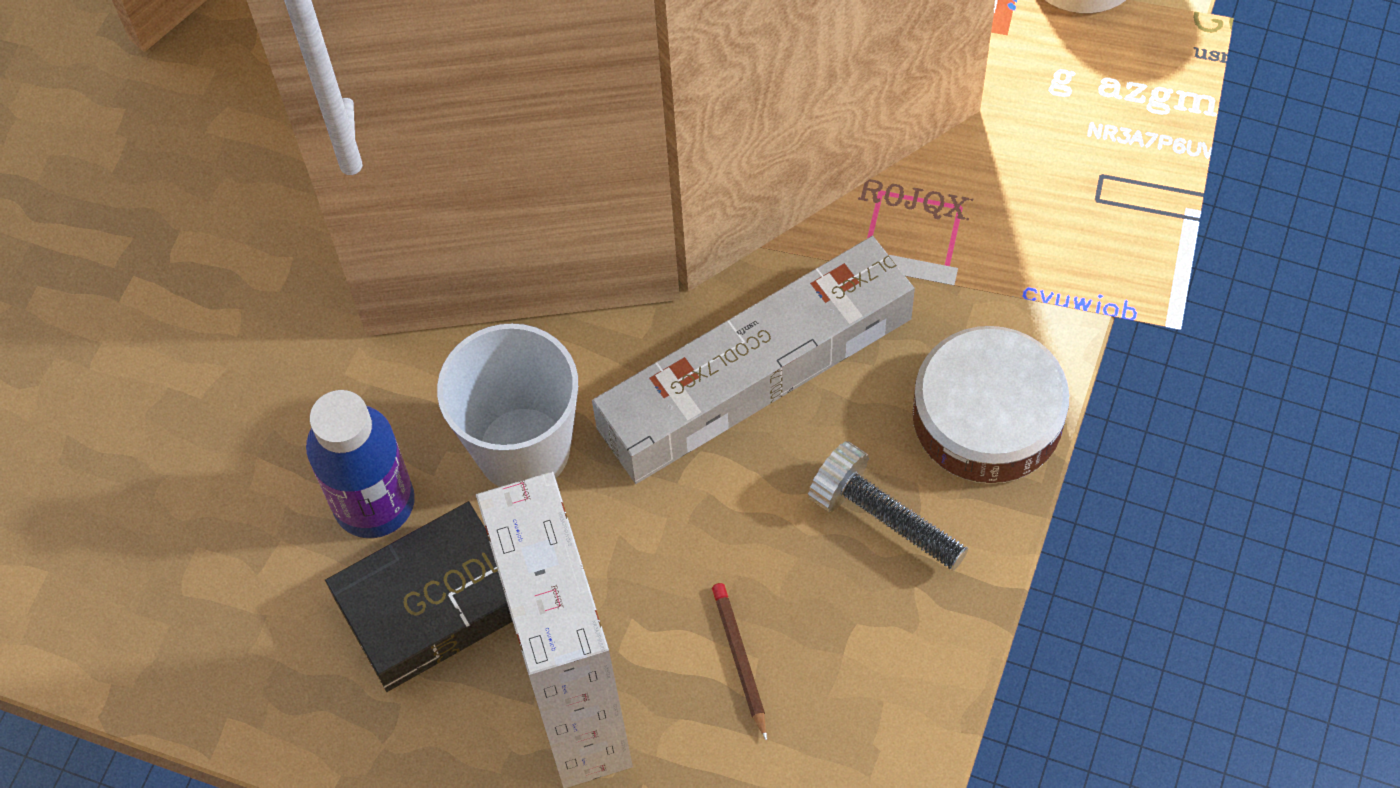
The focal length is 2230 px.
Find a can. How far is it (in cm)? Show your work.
Pixel: (990, 404)
Edges: (970, 480), (1008, 328)
Apparent size = √((1008 - 970)² + (480 - 328)²) = 157 px
Physical size ≈ 8.9 cm
Distance = focal length × physical size / apparent size = 2230 × 8.9 / 157 = 126.4 cm
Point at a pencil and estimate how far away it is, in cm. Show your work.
Pixel: (740, 656)
Edges: (717, 583), (765, 739)
Apparent size = √((765 - 717)² + (739 - 583)²) = 163 px
Physical size ≈ 9.0 cm
Distance = focal length × physical size / apparent size = 2230 × 9.0 / 163 = 123.1 cm
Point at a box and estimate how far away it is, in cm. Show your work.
Pixel: (753, 359)
Edges: (608, 445), (900, 270)
Apparent size = √((900 - 608)² + (445 - 270)²) = 340 px
Physical size ≈ 19.3 cm
Distance = focal length × physical size / apparent size = 2230 × 19.3 / 340 = 126.6 cm
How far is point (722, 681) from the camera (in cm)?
119.5
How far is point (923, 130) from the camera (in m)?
1.325
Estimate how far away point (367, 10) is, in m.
1.021
